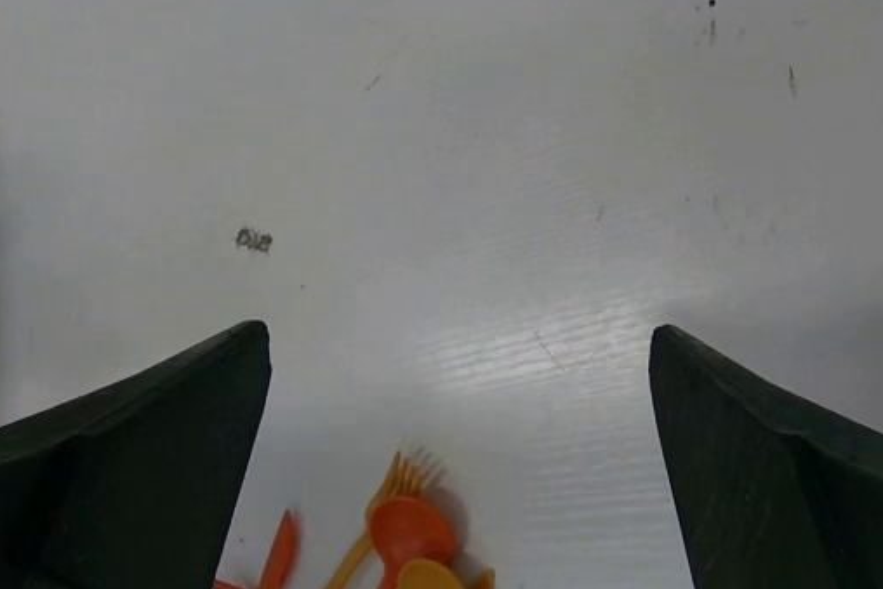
Question: For alignment with the orange spoon @ <407, 527>, is a left correction of the hand required? True or false?
Answer: true

Question: How far does the hand have to reach forward to get level with the orange spoon @ <407, 527>? Use meters. Leave out the unit.
Answer: 0.019

Question: After going 0.1 m forward, am I still short of the fork @ <404, 478>? True or false?
Answer: false

Question: Lateral offset direction of the fork @ <404, 478> relative to the TCP: left or right?
Answer: left

